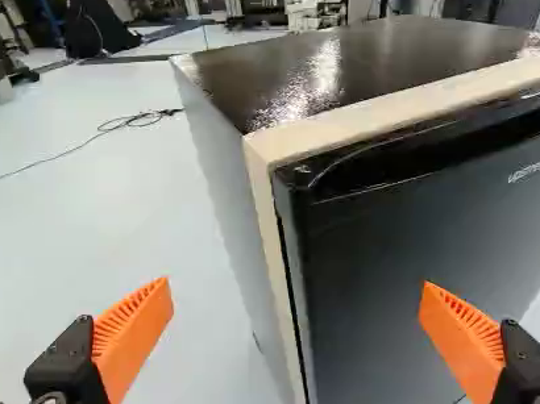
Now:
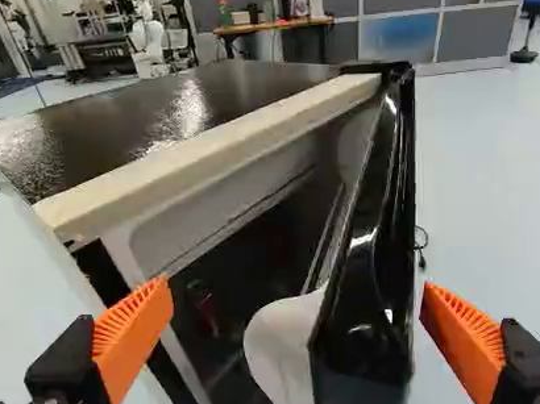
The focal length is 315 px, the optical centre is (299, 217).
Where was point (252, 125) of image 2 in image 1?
[463, 91]
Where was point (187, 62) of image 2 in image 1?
[337, 18]
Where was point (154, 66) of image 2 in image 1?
[306, 19]
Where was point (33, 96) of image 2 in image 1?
[199, 37]
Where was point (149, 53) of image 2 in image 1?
[304, 5]
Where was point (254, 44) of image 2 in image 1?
[412, 2]
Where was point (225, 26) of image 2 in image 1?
out of view
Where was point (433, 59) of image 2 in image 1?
out of view
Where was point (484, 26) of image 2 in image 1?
out of view
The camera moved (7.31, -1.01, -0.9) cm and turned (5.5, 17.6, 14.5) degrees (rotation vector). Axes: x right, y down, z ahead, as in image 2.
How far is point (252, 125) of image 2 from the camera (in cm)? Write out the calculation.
In image 1: (463, 91)
Lens distortion: small
With the camera's turn undone = (463, 91) rotated by (-5.5, -17.6, -14.5) degrees = (324, 113)
Parallax in x = 324 - 252 = 72 px
Pixels from centre = 324 - 299 = 25 px
Depth = (focal length * move right - pixels from centre * move ahead) / parallax = (315 * 7.31 - 25 * (-0.9)) / 72 = (2302.65 - (-22.5)) / 72 = 2325.15 / 72 = 32.3 cm
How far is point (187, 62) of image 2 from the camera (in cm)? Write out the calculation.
In image 1: (337, 18)
Lens distortion: small
With the camera's turn undone = (337, 18) rotated by (-5.5, -17.6, -14.5) degrees = (194, 61)
Parallax in x = 194 - 187 = 7 px, too small to triangulate
Estimated depth ~ 285.9 cm
